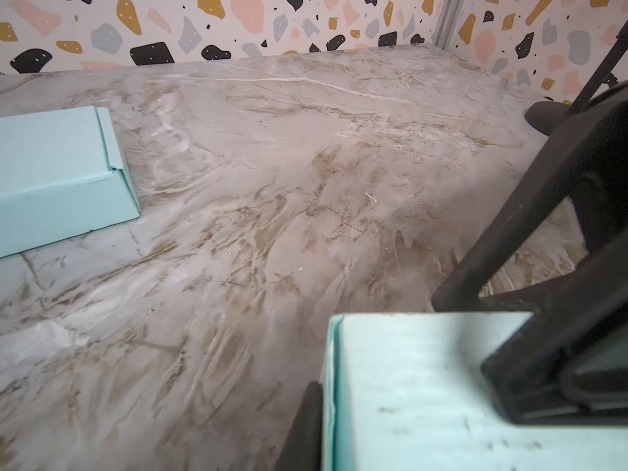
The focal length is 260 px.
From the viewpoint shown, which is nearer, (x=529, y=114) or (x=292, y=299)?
(x=292, y=299)

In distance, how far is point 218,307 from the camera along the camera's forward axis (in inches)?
7.27

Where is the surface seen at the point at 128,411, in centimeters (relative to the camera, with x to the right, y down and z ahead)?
(-9.8, 8.7, 14.5)

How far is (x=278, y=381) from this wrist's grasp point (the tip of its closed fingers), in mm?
74

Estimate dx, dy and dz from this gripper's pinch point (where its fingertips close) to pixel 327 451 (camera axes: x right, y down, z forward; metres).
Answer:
(-0.003, -0.005, -0.028)

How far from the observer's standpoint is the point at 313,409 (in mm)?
77

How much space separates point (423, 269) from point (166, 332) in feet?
0.626

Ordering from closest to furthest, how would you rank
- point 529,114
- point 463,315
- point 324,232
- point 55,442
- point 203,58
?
point 463,315
point 55,442
point 324,232
point 529,114
point 203,58

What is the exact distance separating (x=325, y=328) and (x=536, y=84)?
0.707 metres

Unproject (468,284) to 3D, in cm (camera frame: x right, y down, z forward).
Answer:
(5.2, 1.5, 8.4)

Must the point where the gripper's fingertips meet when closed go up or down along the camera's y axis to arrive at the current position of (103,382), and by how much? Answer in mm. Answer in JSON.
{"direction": "down", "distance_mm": 22}

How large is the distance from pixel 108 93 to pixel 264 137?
22.1 centimetres

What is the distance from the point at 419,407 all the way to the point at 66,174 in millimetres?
255

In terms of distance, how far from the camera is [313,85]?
1.449 feet

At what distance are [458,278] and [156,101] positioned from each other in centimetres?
41.9

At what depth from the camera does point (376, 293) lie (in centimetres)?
19.6

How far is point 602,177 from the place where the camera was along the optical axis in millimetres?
77

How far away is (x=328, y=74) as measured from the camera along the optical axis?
47.7 centimetres

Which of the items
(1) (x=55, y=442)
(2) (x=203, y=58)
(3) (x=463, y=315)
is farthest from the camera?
(2) (x=203, y=58)

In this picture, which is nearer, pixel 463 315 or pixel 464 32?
pixel 463 315

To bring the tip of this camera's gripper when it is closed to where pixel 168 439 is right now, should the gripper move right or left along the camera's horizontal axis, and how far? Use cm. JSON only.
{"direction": "left", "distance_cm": 8.0}

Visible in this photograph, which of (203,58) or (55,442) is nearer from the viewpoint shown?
(55,442)

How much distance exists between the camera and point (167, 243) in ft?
0.717

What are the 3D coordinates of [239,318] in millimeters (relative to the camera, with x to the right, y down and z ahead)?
(-49, 53, 180)

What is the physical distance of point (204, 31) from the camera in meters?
0.475

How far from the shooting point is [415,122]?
0.381 metres
